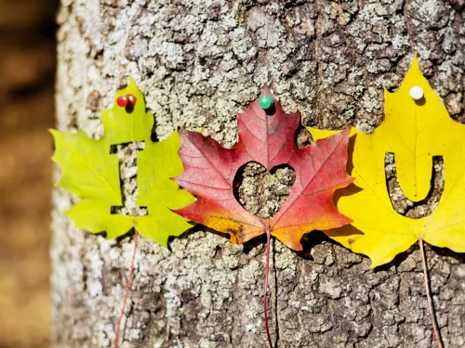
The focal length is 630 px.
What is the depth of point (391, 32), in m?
0.36
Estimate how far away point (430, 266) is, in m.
0.36
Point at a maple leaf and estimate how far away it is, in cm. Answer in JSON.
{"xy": [413, 162], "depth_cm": 34.9}
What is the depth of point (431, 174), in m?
0.36
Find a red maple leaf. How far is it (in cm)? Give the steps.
Pixel: (270, 154)
Opposite edges: (175, 178), (352, 180)
Apparent span = sqrt((352 - 175)**2 + (180 - 178)**2) = 177 px
Real span ~ 9.8 cm
Distance = focal length * real span / apparent span = 630 * 9.8 / 177 = 34.9 cm
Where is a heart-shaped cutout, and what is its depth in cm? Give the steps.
Pixel: (263, 188)
Opposite edges: (234, 194), (294, 181)
Apparent span = sqrt((294 - 234)**2 + (194 - 181)**2) = 61 px
Real span ~ 3.5 cm
Distance = focal length * real span / apparent span = 630 * 3.5 / 61 = 36.1 cm
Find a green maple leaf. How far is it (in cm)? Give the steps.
Pixel: (106, 180)
Opposite edges: (82, 132), (167, 238)
Apparent span = sqrt((167 - 82)**2 + (238 - 132)**2) = 136 px
Real span ~ 8.1 cm
Distance = focal length * real span / apparent span = 630 * 8.1 / 136 = 37.5 cm
